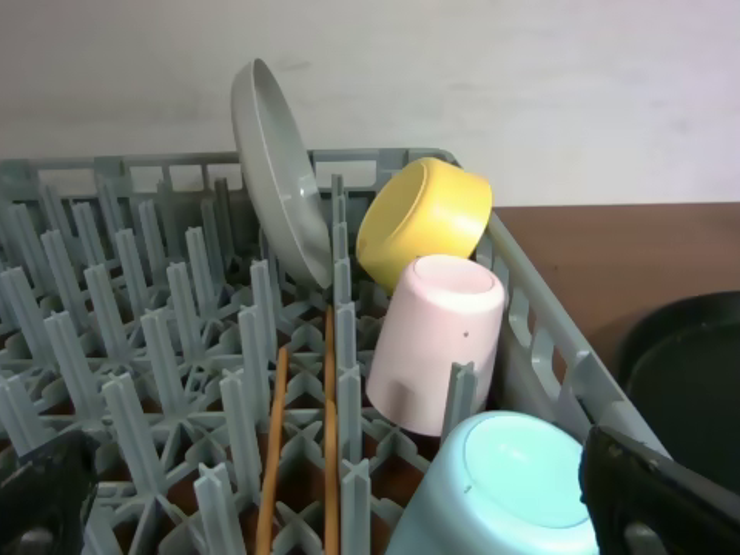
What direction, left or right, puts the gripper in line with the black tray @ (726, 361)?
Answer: right
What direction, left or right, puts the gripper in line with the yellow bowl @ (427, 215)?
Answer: right
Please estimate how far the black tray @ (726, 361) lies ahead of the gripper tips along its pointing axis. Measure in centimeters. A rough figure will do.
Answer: 23 centimeters
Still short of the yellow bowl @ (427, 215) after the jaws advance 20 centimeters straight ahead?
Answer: yes
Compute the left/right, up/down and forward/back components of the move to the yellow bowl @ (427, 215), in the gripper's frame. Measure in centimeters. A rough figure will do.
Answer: right by 6 centimeters; down by 4 centimeters; forward by 25 centimeters
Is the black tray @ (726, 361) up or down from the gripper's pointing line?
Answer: down
